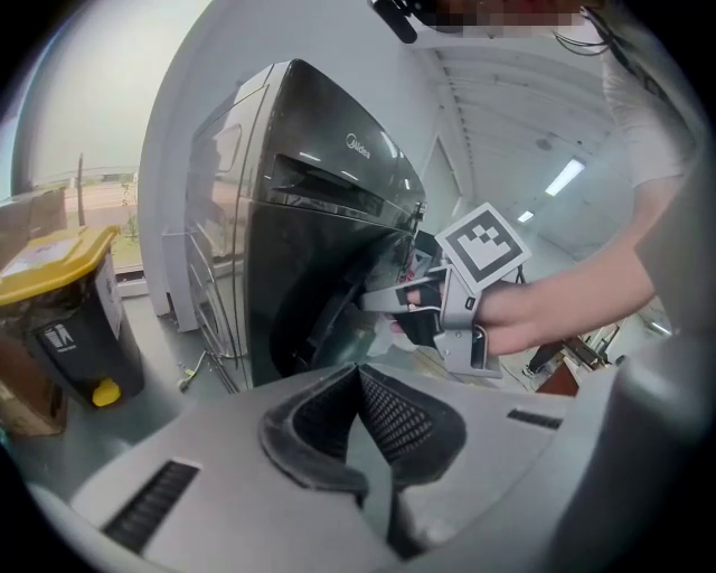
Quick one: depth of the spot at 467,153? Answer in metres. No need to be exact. 2.6 metres.
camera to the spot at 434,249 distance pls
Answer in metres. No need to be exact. 2.4 metres.
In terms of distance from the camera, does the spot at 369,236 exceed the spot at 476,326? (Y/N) Y.
